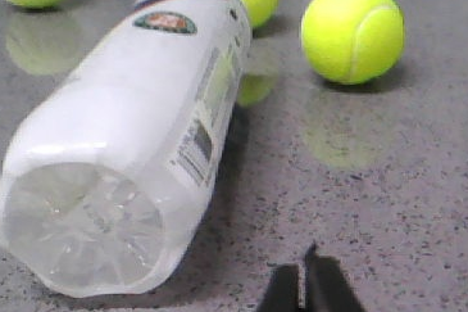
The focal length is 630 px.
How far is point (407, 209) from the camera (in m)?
0.29
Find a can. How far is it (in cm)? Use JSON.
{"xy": [139, 144], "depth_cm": 21.1}
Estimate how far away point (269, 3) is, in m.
0.51
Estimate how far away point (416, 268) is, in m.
0.25
